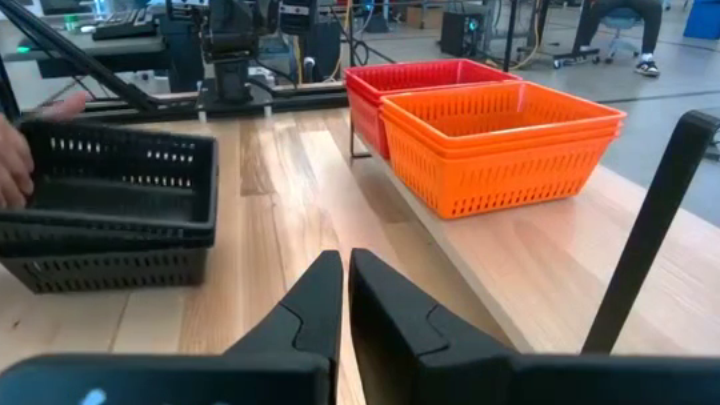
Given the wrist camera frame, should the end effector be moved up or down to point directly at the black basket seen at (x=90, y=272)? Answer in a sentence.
In this camera frame, the fingers aim at the black basket seen at (x=90, y=272) once they move down.
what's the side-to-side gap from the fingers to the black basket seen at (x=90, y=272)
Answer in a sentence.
To line the gripper up with the black basket seen at (x=90, y=272), it needs to move 175 millimeters to the left.
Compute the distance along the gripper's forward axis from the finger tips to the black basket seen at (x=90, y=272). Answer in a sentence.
For the fingertips to be even with the black basket seen at (x=90, y=272), the arm must advance 190 millimeters.
